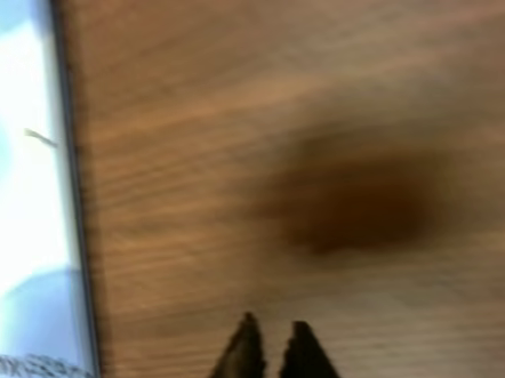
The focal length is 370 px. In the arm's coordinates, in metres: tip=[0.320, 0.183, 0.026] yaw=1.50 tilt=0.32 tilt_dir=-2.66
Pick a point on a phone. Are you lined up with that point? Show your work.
Phone: pixel (7, 283)
Where the gripper would land: (301, 290)
Offset right in the image ≈ -0.114 m
Offset up in the image ≈ -0.004 m
Image right, in the arm's axes = (cos(yaw), sin(yaw)) = (cos(1.50), sin(1.50)) = (0.071, 0.997)
Image up, in the arm's axes = (-sin(yaw), cos(yaw)) = (-0.997, 0.071)
Move = offset right × image right + offset up × image up = -0.114 × (0.071, 0.997) + (-0.004) × (-0.997, 0.071) = (-0.004, -0.114) m
Goal = tip + move = (0.320, 0.183) + (-0.004, -0.114) = (0.316, 0.069) m
Length of the move = √((-0.004)² + (-0.114)²) = 0.114 m
Lined up (within 0.02 m)? 0.114 ≥ 0.02, so no
